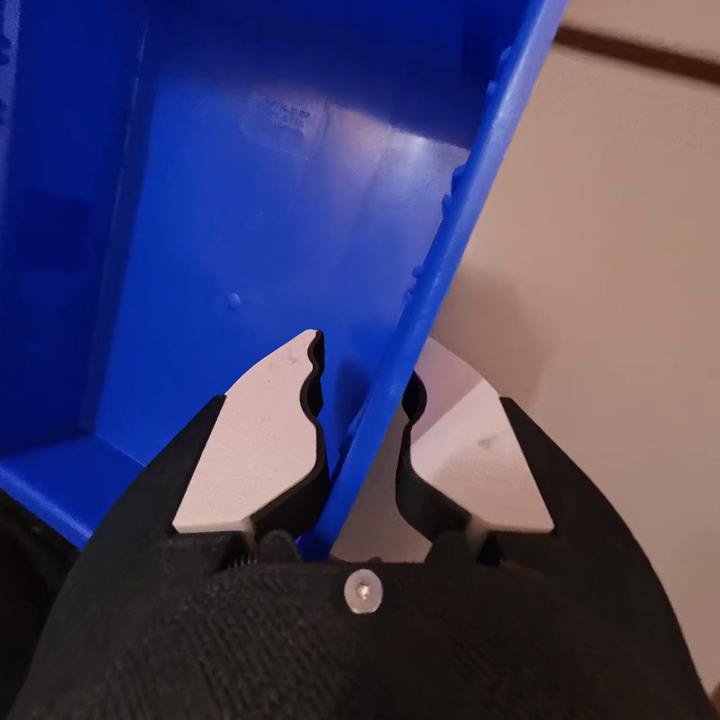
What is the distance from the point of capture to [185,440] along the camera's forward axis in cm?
8.0

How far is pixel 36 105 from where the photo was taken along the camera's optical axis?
0.143 metres

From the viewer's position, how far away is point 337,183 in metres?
0.151

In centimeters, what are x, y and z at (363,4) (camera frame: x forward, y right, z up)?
(12.4, 0.2, 13.2)

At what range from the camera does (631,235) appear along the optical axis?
246mm

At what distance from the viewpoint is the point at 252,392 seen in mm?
95

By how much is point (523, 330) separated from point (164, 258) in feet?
0.817

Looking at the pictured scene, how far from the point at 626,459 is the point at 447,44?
28.0cm

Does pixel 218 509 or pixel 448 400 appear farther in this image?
pixel 448 400

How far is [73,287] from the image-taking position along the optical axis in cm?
18.6

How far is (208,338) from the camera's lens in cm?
18.2

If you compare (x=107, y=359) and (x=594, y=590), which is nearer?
(x=594, y=590)

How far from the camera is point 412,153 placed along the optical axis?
0.461 ft

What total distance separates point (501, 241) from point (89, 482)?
31.9 cm

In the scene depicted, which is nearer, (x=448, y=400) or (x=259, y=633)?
(x=259, y=633)

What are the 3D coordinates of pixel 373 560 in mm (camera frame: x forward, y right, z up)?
(289, 12, -170)

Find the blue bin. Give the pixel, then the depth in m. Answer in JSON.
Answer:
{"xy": [453, 242], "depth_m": 0.073}

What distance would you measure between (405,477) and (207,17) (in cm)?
21.3
